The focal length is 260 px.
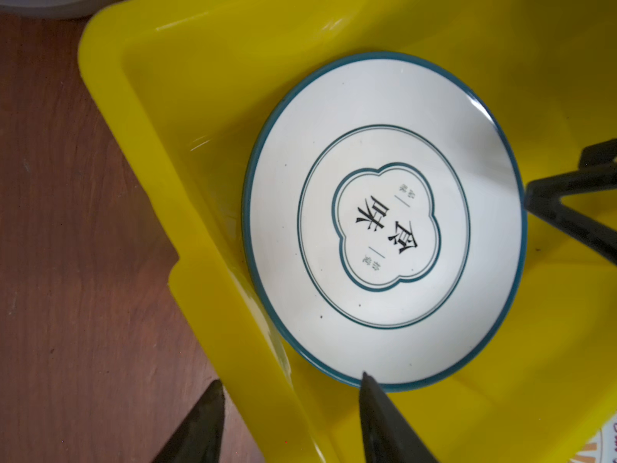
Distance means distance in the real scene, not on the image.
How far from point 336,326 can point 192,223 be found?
117 mm

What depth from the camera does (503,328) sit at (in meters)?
0.195

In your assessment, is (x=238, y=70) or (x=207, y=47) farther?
(x=238, y=70)

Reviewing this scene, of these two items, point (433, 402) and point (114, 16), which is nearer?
point (114, 16)

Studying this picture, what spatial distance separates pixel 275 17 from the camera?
120 millimetres

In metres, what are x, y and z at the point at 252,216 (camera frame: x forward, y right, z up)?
(0.154, -0.034, 0.008)

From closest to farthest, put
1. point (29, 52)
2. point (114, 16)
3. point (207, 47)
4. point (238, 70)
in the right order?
point (114, 16) → point (207, 47) → point (238, 70) → point (29, 52)

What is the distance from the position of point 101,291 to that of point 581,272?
13.50 inches

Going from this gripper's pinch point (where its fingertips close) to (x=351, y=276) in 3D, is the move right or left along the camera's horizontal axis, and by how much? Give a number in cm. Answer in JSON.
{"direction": "right", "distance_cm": 3.5}

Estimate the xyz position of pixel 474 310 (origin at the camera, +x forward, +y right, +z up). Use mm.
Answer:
(186, 116, -52)

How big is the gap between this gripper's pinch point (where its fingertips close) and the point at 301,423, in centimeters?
1.3

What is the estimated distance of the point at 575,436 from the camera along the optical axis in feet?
0.420

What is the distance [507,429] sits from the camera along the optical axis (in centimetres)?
13.7

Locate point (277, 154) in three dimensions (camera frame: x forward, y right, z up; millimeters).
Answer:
(160, -19, 44)

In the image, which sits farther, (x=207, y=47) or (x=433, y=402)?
(x=433, y=402)

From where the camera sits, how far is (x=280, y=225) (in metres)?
0.161

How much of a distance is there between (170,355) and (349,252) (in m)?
0.137

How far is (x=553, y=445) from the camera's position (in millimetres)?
126

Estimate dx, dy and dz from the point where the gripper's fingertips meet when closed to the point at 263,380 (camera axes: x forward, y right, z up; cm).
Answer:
(-0.1, -1.1, 0.4)

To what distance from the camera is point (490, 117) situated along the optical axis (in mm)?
203

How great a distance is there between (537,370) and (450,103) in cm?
17.0

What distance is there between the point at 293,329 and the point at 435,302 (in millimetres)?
104

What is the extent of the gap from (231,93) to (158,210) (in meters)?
0.089

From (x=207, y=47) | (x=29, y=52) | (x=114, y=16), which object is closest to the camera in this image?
(x=114, y=16)

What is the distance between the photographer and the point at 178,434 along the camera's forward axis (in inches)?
2.52

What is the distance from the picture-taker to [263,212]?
15.7cm

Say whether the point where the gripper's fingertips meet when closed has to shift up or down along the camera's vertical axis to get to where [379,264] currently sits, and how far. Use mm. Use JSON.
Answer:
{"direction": "up", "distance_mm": 32}
